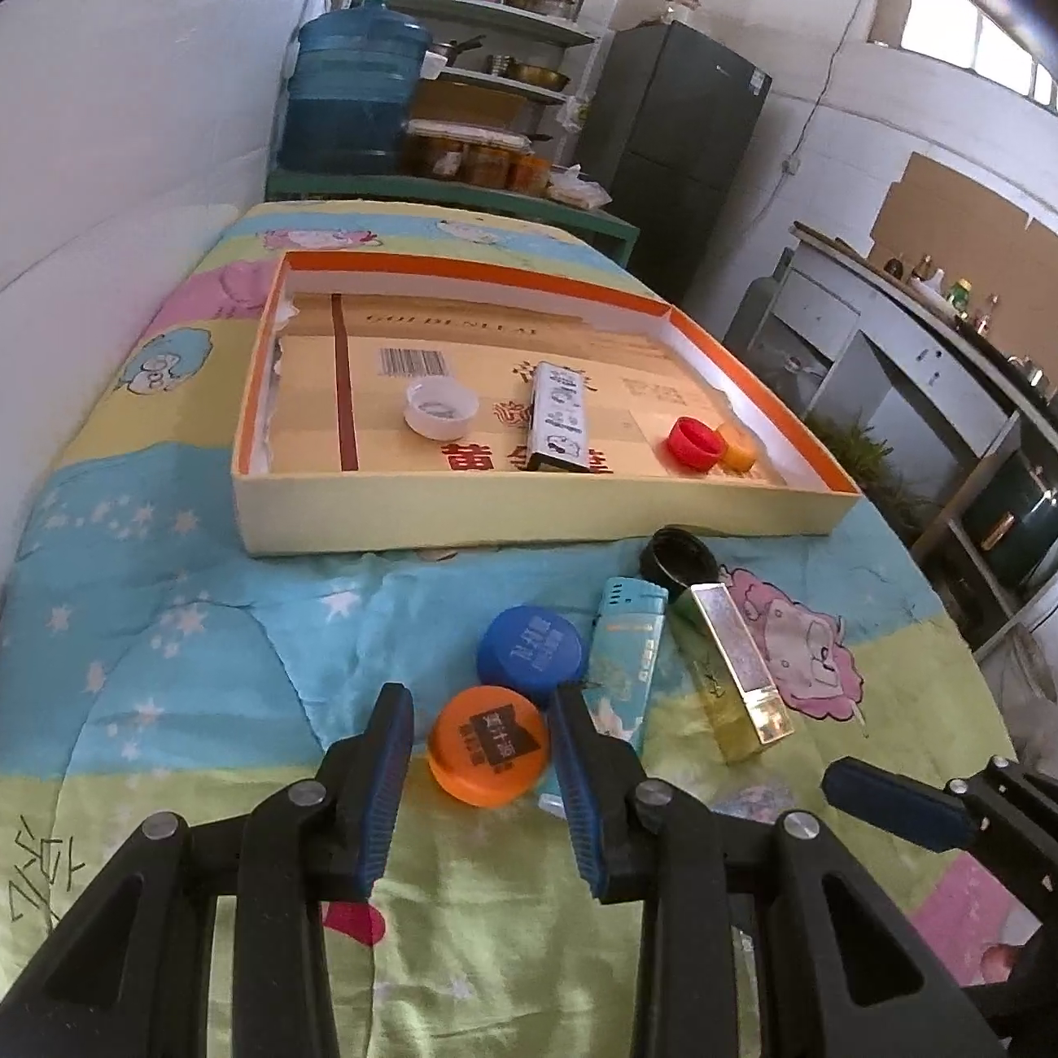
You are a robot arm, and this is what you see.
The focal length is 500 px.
What distance is the small orange cap at x=736, y=450 from the camera at? Spell it out.
Answer: ten inches
Compute the depth of the pale teal lighter in camera coordinates. Spell it out.
Answer: six inches
For a two-finger grasp, how wide is the round blue plastic bottle cap at x=531, y=653? Spell it out.
Answer: one inch
Estimate the distance that separates the white round cap at x=441, y=404 and the gold rectangular perfume bottle at x=730, y=671. Spell it out.
Answer: six inches
What's the 3D distance the small orange cap at x=736, y=450 to the red cap at x=694, y=442? Spell it out.
Answer: one inch
distance camera the black round lid
Spell it out.
Answer: seven inches
